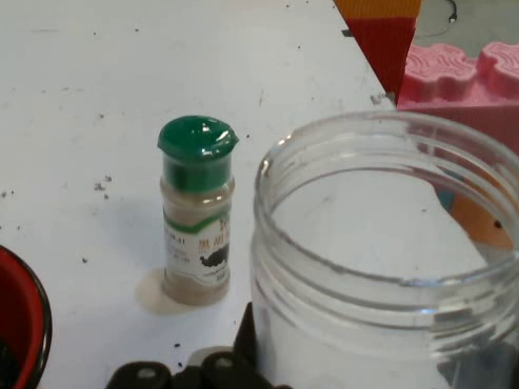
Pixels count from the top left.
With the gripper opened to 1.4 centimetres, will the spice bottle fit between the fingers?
No.
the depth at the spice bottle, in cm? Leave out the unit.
29.1
